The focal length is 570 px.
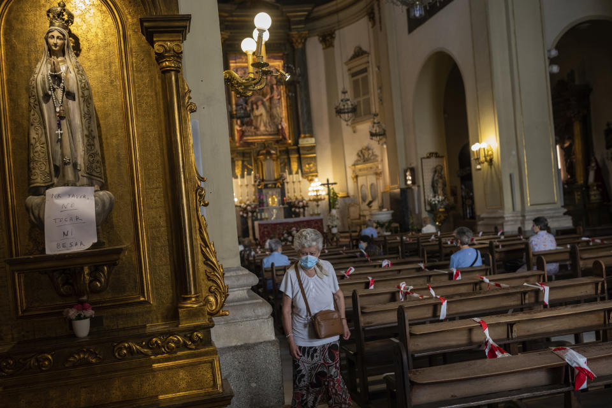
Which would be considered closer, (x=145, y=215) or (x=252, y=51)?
(x=145, y=215)

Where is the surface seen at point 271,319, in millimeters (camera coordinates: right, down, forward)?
(-242, 818, 4059)

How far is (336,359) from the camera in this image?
381cm

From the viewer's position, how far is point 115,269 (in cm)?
341

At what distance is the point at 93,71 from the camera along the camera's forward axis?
11.2 feet

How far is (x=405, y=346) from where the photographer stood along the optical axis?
3164 millimetres

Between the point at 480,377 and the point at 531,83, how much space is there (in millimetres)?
11895

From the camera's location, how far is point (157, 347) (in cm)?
322

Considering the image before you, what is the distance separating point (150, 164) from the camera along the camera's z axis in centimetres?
347

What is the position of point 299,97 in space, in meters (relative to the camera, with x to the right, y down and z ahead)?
(-0.24, -4.23, 22.59)

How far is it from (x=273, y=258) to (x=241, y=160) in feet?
46.8

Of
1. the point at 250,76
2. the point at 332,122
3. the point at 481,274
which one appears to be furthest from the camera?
the point at 332,122

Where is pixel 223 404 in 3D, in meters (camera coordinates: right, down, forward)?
(-0.46, 1.11, 3.15)

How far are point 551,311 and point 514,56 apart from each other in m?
10.8

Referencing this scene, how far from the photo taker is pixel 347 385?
4.69 m

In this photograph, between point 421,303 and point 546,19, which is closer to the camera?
point 421,303

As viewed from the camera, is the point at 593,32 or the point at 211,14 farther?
the point at 593,32

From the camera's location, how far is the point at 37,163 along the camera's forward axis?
10.4 ft

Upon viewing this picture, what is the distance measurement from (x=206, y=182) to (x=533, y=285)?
2643mm

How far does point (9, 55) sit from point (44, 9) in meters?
0.34

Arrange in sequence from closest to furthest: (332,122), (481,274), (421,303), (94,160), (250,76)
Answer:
(94,160)
(421,303)
(250,76)
(481,274)
(332,122)

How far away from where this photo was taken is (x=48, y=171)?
3180mm

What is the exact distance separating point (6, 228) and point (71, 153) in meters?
0.58
